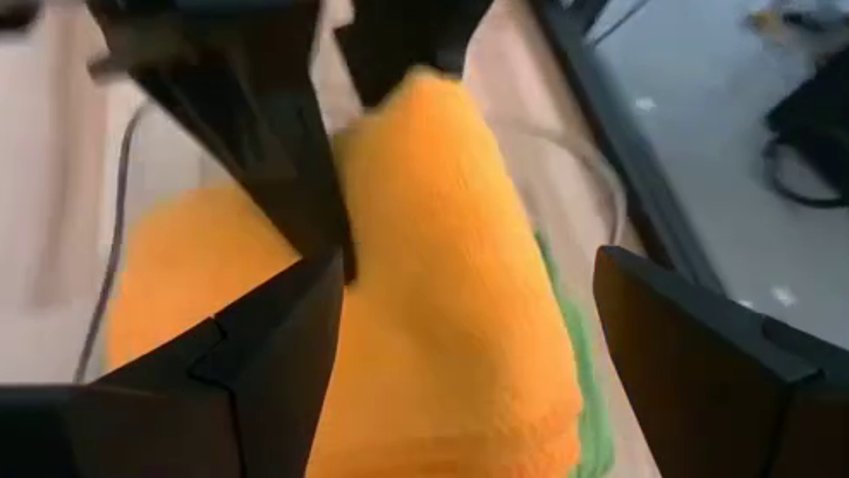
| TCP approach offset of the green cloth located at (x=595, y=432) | 113 mm |
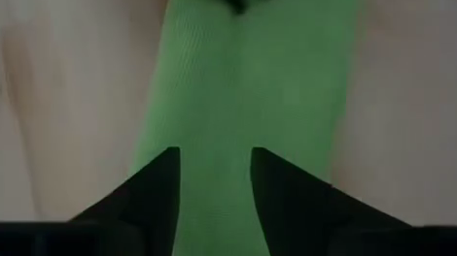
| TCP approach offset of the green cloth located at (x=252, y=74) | 98 mm |
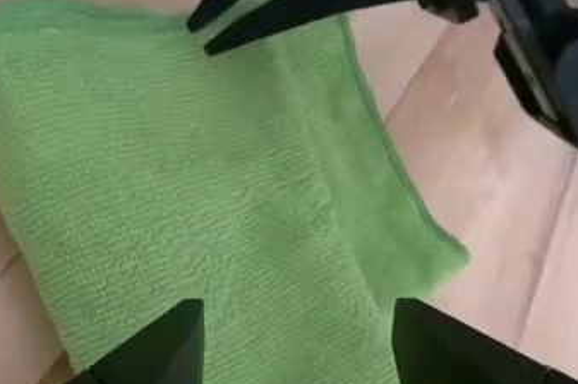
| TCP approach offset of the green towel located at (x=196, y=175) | 83 mm |
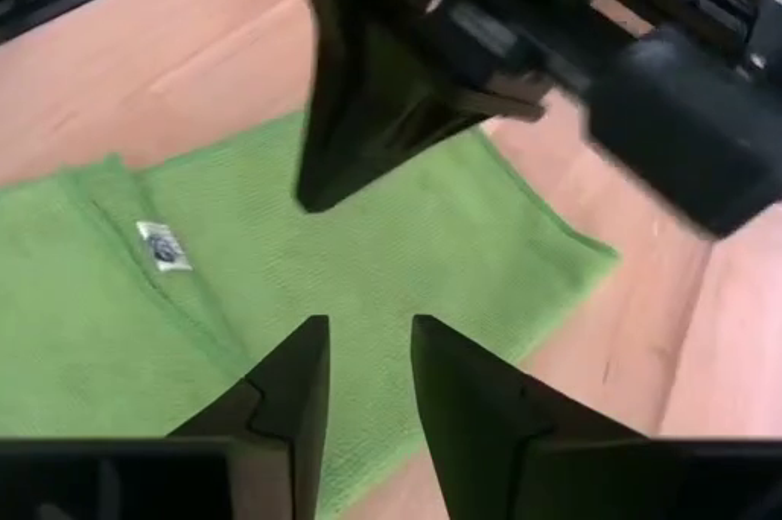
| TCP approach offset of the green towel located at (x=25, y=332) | 50 mm |
